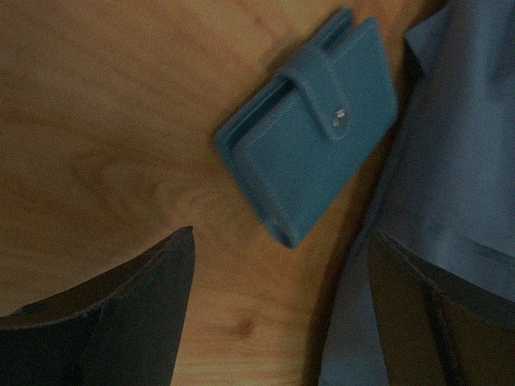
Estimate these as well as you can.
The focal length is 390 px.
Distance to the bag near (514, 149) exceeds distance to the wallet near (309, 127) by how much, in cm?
~3.4 centimetres
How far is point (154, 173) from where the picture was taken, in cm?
~15.0 centimetres
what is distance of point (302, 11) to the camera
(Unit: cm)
~17.7 centimetres
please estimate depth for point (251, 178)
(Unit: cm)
~16.7 centimetres
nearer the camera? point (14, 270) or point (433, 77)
Point (14, 270)
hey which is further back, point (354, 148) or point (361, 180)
Point (361, 180)
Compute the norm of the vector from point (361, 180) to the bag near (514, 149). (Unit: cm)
~9.2 centimetres
